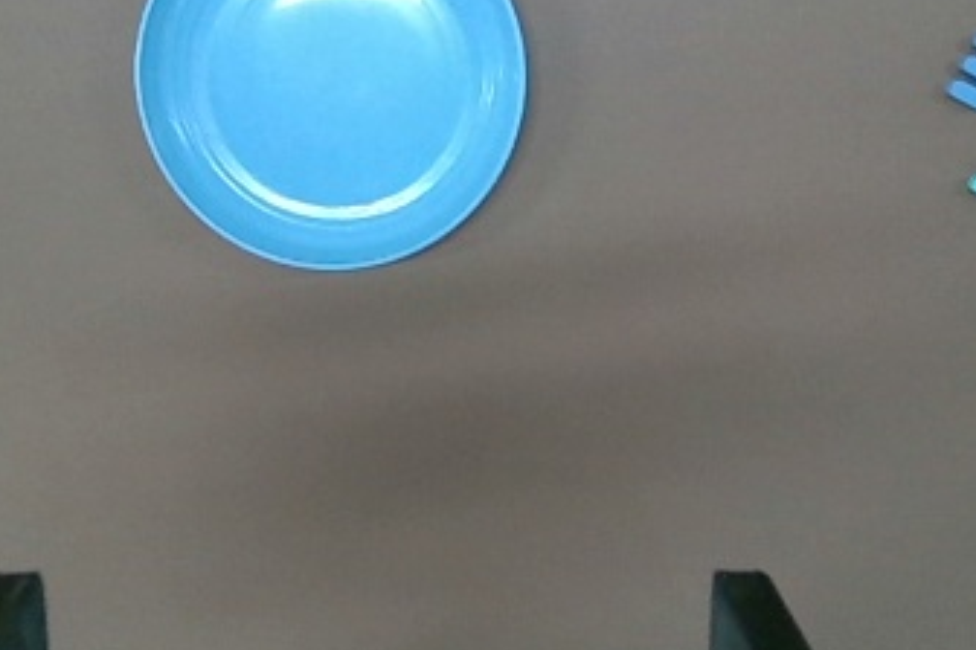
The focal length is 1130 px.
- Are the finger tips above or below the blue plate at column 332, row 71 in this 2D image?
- Below
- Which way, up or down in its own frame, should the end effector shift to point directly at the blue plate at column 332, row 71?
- Up
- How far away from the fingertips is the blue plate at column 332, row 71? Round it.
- Around 44 centimeters
